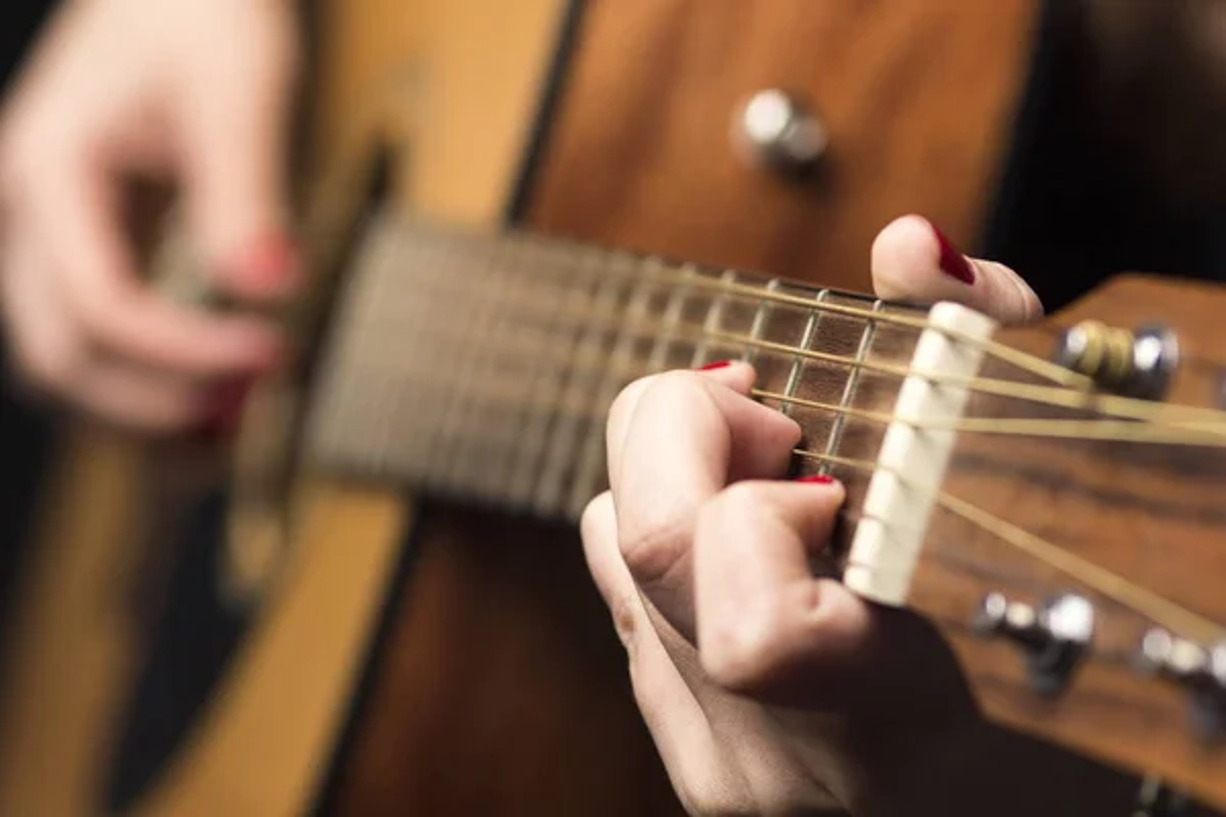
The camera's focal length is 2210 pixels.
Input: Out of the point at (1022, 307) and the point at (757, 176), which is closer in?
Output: point at (1022, 307)
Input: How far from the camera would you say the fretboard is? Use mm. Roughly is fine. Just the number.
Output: 420
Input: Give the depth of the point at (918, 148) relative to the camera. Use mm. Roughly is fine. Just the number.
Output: 394
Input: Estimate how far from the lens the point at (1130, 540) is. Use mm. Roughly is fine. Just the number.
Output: 246
